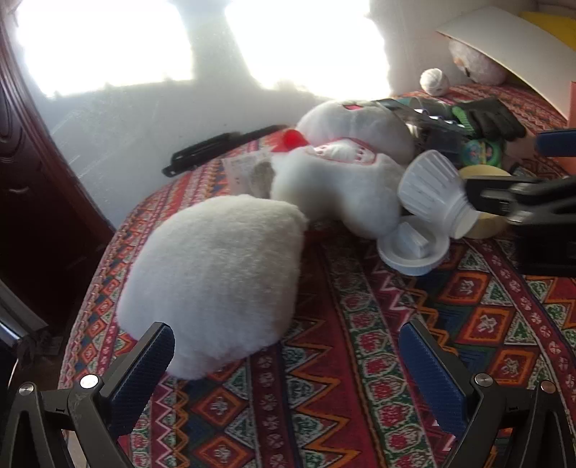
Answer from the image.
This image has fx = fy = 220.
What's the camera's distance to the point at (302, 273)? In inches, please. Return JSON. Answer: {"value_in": 9.1}
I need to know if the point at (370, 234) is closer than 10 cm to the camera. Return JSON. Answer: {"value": false}
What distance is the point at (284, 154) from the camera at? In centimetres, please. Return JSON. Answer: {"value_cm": 25.1}
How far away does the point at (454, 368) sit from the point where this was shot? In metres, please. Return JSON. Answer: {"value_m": 0.058}
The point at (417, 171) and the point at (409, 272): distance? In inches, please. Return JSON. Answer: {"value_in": 3.2}
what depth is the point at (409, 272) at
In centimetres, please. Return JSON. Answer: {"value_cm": 17.1}
